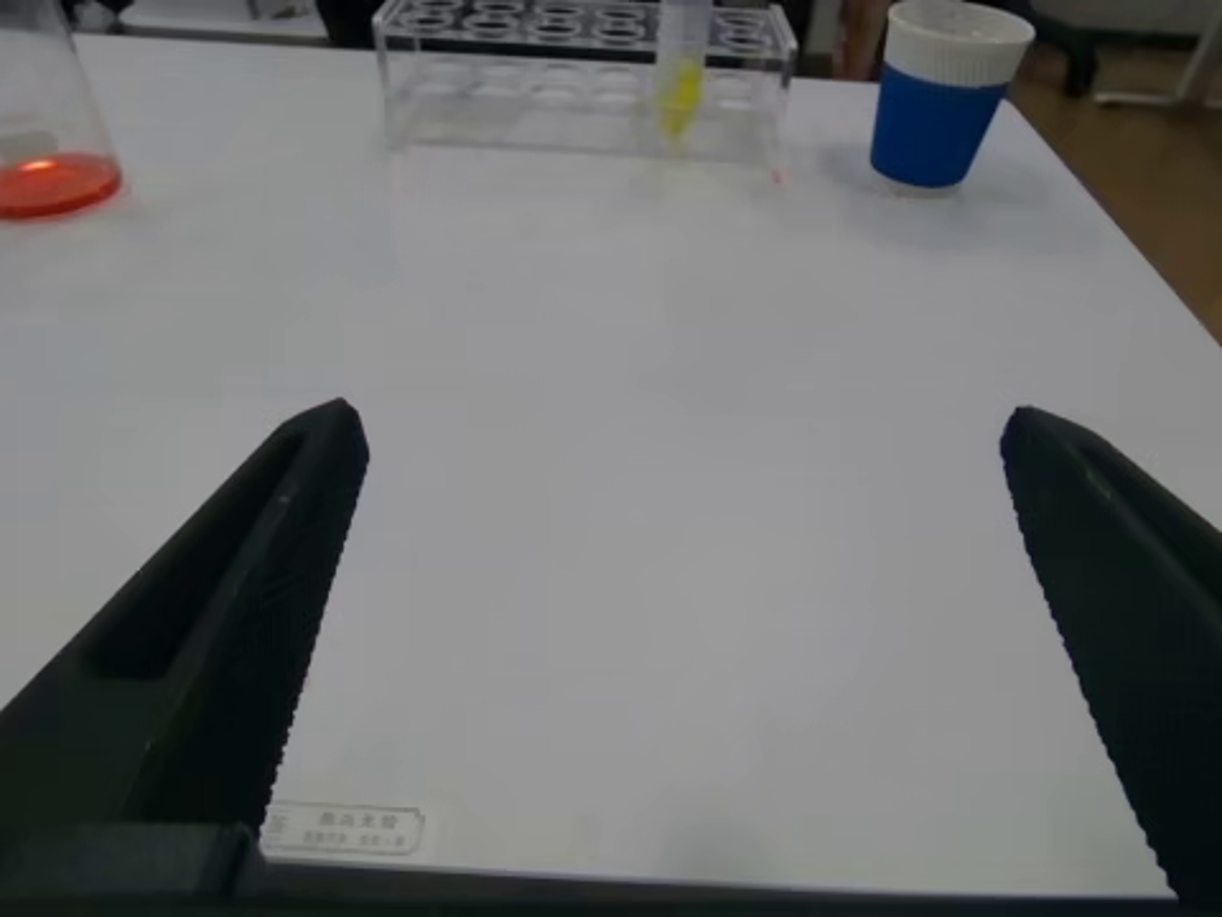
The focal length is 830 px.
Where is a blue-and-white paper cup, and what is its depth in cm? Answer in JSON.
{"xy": [953, 47], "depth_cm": 42.7}
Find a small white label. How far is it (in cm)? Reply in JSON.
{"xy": [309, 829], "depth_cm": 20.7}
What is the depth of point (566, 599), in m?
0.264
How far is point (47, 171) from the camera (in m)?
0.409
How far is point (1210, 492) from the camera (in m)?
0.317
